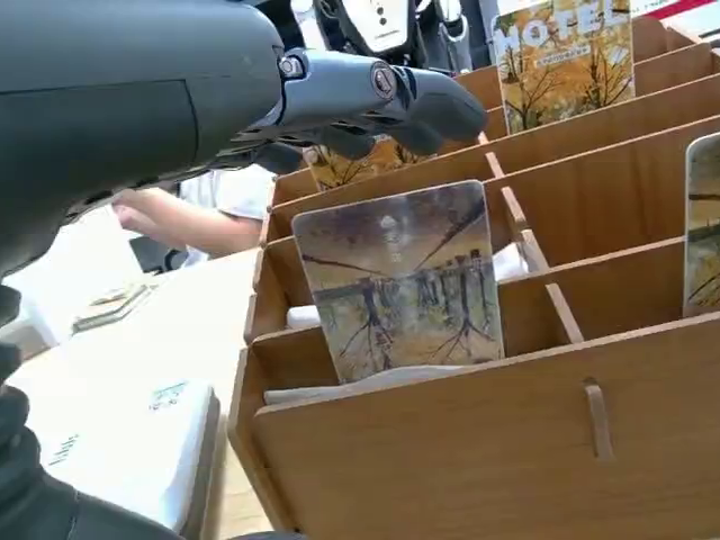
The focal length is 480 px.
| viewer distance to the card at (395, 253) | 5 in |
| the card at (395, 253) span across | 2 in |
